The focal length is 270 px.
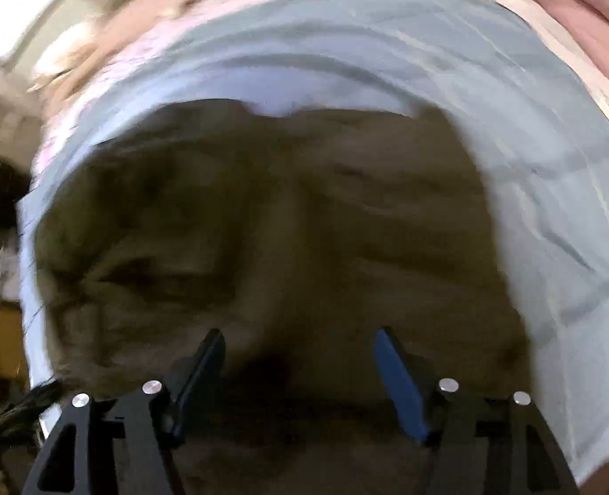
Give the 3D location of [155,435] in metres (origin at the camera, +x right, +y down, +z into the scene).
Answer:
(-0.038, 0.047, 0.049)

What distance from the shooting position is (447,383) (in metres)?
0.070

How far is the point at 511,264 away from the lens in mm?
220

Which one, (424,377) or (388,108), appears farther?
(388,108)

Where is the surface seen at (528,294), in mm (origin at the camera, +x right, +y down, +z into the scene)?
(230, 44, 206)

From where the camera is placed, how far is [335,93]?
0.314m

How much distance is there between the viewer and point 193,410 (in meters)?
0.069

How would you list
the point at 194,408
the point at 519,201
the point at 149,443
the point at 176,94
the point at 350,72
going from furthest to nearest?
1. the point at 176,94
2. the point at 350,72
3. the point at 519,201
4. the point at 194,408
5. the point at 149,443

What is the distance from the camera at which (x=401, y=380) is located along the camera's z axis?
0.080m

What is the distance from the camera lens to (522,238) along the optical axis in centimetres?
22.3

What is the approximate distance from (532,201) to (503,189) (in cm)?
4.1

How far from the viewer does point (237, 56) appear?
398mm

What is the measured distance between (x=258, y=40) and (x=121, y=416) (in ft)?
1.818

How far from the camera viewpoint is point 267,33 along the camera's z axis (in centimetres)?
39.3

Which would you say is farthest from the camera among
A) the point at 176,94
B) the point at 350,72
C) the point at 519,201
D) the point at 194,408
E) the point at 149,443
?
the point at 176,94

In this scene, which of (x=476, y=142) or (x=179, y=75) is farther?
(x=179, y=75)

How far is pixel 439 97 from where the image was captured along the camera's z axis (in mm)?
273

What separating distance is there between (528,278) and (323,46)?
0.420 meters

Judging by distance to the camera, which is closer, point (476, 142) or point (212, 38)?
point (476, 142)

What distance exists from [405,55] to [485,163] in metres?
0.197

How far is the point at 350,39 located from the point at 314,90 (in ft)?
0.435

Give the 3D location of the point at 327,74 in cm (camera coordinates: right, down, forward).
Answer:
(3.1, -24.2, 32.5)
